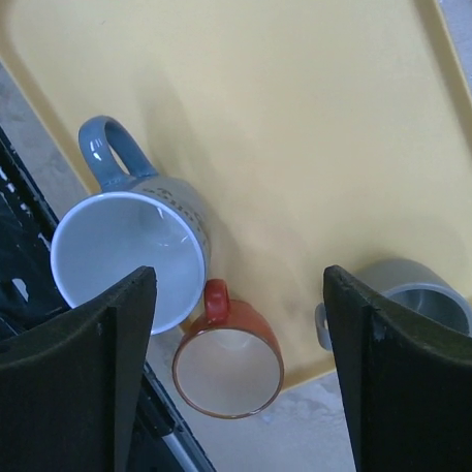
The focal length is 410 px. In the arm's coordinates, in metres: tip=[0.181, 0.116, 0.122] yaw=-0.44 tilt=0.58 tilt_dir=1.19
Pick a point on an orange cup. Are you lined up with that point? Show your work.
Orange cup: at (227, 367)
Going straight down, the gripper lands at: (248, 198)
Error right in the image ≈ -0.011 m
Error up in the image ≈ -0.089 m
Image right, in the arm's axes = (cos(yaw), sin(yaw)) = (cos(-0.44), sin(-0.44)) = (0.905, -0.426)
Image up, in the arm's axes = (-sin(yaw), cos(yaw)) = (0.426, 0.905)
Move = error right × image right + error up × image up = -0.011 × (0.905, -0.426) + (-0.089) × (0.426, 0.905) = (-0.048, -0.076) m
Target = tip + move = (0.181, 0.116) + (-0.048, -0.076) = (0.133, 0.040) m
Distance to move = √((-0.048)² + (-0.076)²) = 0.090 m
Lined up (within 0.02 m)? 0.090 ≥ 0.02, so no
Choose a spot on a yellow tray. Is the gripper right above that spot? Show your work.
Yellow tray: at (246, 100)
Going straight down, the gripper lands at: (248, 198)
Error right in the image ≈ -0.001 m
Error up in the image ≈ 0.059 m
Image right, in the arm's axes = (cos(yaw), sin(yaw)) = (cos(-0.44), sin(-0.44)) = (0.905, -0.426)
Image up, in the arm's axes = (-sin(yaw), cos(yaw)) = (0.426, 0.905)
Move = error right × image right + error up × image up = -0.001 × (0.905, -0.426) + 0.059 × (0.426, 0.905) = (0.024, 0.054) m
Target = tip + move = (0.181, 0.116) + (0.024, 0.054) = (0.205, 0.170) m
Distance to move = √(0.024² + 0.054²) = 0.059 m
Lined up (within 0.02 m)? 0.059 ≥ 0.02, so no
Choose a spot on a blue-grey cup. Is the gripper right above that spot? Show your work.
Blue-grey cup: at (127, 260)
Going straight down, the gripper lands at: (248, 198)
Error right in the image ≈ -0.066 m
Error up in the image ≈ -0.024 m
Image right, in the arm's axes = (cos(yaw), sin(yaw)) = (cos(-0.44), sin(-0.44)) = (0.905, -0.426)
Image up, in the arm's axes = (-sin(yaw), cos(yaw)) = (0.426, 0.905)
Move = error right × image right + error up × image up = -0.066 × (0.905, -0.426) + (-0.024) × (0.426, 0.905) = (-0.070, 0.006) m
Target = tip + move = (0.181, 0.116) + (-0.070, 0.006) = (0.111, 0.122) m
Distance to move = √((-0.070)² + 0.006²) = 0.070 m
Lined up (within 0.02 m)? 0.070 ≥ 0.02, so no
